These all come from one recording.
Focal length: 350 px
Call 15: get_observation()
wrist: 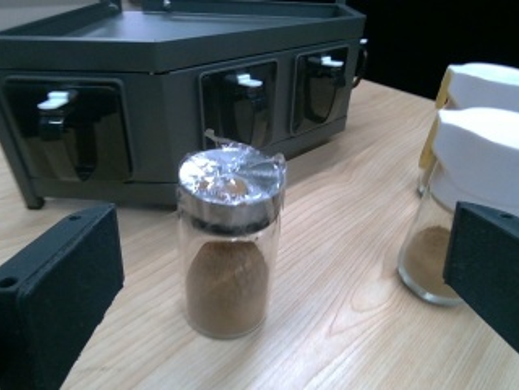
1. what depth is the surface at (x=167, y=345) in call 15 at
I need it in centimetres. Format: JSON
{"estimate_cm": 22.3}
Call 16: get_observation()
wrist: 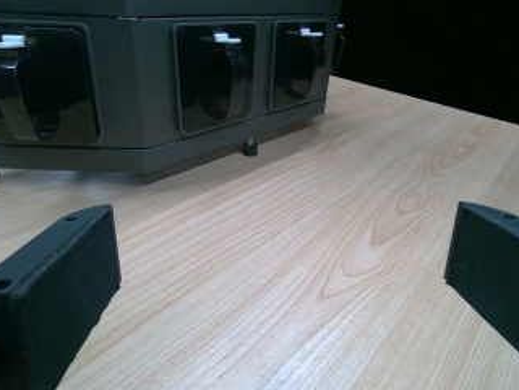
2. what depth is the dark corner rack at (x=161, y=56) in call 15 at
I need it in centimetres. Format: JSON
{"estimate_cm": 25.1}
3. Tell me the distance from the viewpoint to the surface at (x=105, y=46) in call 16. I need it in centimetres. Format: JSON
{"estimate_cm": 24.0}
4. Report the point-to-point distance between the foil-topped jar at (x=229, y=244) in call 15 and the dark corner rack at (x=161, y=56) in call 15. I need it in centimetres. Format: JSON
{"estimate_cm": 15.2}
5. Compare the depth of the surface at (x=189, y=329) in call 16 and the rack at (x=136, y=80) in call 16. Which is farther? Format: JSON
{"estimate": "rack at (x=136, y=80) in call 16"}
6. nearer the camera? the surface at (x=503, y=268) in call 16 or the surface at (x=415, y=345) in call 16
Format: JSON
{"estimate": "surface at (x=503, y=268) in call 16"}
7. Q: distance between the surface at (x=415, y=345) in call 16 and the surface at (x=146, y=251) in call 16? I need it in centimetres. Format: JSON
{"estimate_cm": 17.1}
